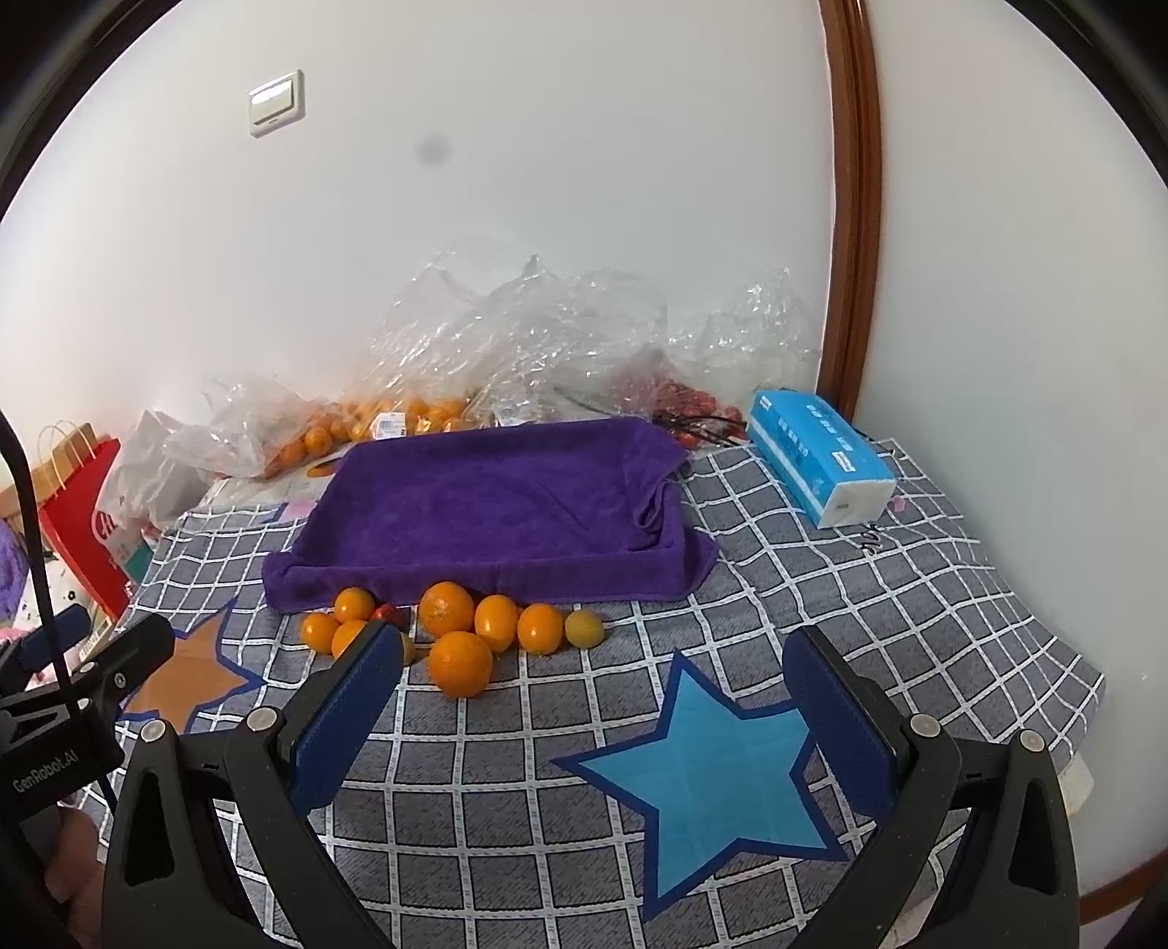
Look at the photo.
Which is the far one, the bright small orange @ (541,624) or the grey checked blanket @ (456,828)?
bright small orange

how wide the bright small orange @ (541,624) is, in meters? Digits only.
0.030

Tell me how far into the scene the purple towel @ (569,512) sits, measured from the camera. (in meters) Digits only.
0.403

